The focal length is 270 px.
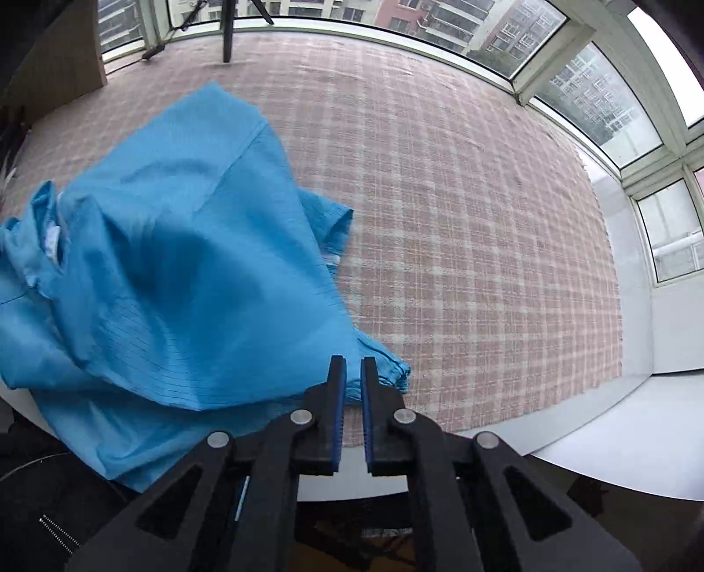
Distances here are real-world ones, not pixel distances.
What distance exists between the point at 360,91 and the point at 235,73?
21.8cm

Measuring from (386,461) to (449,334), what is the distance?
0.789 ft

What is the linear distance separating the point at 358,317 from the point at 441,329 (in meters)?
0.10

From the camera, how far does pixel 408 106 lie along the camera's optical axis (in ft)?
1.16

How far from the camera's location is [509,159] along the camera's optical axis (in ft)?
1.23

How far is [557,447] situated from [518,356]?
0.758 feet

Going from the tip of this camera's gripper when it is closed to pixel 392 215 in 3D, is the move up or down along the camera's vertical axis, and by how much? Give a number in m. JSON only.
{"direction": "up", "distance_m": 0.127}

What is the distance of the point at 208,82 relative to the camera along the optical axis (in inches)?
11.92

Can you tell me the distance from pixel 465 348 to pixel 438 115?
36.6 centimetres

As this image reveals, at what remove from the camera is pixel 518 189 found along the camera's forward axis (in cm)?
36.4

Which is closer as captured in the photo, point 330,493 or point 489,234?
point 330,493

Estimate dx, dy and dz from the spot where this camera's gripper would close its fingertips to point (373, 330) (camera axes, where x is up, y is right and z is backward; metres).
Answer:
(-0.002, 0.021, -0.145)

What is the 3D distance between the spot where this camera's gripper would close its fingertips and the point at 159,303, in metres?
0.19

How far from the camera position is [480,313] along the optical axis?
0.31 m

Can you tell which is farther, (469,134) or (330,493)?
(469,134)

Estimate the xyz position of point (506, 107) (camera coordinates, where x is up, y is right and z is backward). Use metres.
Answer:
(0.409, 0.341, -0.420)

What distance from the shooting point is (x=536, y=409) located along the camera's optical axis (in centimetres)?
30.9

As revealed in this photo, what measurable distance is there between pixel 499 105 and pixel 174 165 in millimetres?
606

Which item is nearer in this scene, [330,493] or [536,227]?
[330,493]

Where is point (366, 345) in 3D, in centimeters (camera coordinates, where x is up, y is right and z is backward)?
(-4.7, 1.3, -24.2)

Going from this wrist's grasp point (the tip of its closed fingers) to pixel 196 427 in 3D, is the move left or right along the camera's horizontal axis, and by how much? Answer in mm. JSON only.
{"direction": "left", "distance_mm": 147}

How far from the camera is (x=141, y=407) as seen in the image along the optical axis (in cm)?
18.7

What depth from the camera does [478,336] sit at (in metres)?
0.30

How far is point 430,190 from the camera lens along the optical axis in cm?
32.5

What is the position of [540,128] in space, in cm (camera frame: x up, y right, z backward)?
(39.6, 45.2, -44.1)
